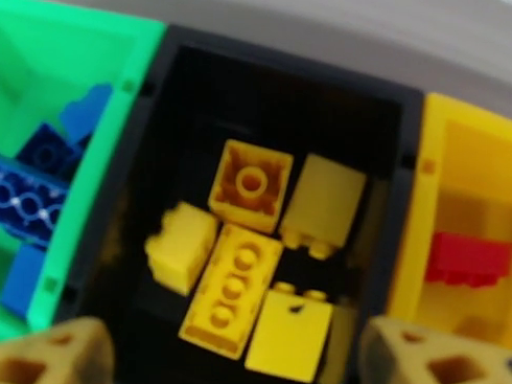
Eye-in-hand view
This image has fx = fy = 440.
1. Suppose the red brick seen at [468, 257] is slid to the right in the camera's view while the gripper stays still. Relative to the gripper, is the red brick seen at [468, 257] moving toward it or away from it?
Away from it.
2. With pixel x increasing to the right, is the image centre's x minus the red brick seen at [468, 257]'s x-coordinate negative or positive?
Negative.
